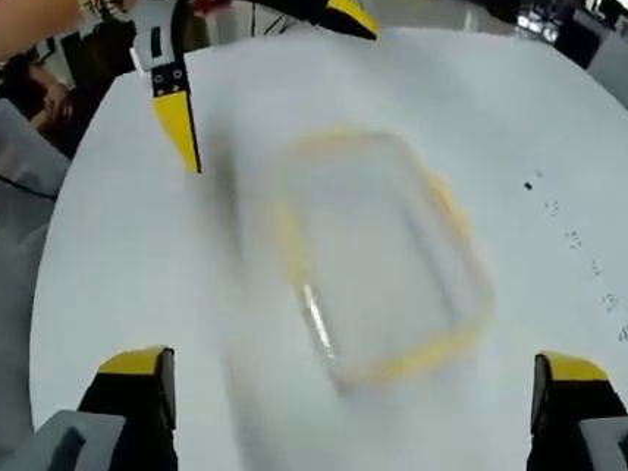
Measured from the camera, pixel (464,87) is 41.9 centimetres away.
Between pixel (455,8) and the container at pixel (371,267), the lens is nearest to the container at pixel (371,267).
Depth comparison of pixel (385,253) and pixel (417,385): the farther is pixel (385,253).
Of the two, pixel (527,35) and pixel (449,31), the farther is pixel (527,35).
